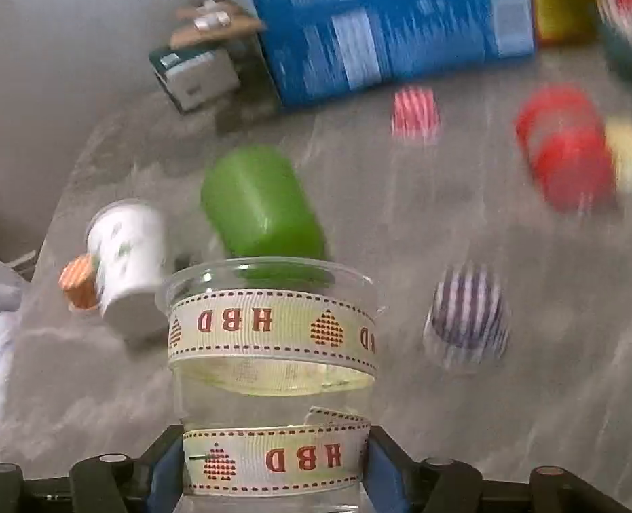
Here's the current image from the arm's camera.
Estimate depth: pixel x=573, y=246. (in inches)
Roughly 12.4in.
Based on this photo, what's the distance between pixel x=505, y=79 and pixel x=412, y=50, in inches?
Roughly 4.1in.
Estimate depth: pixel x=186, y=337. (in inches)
Roughly 4.9in.
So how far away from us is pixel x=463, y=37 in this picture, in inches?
Roughly 20.0in.
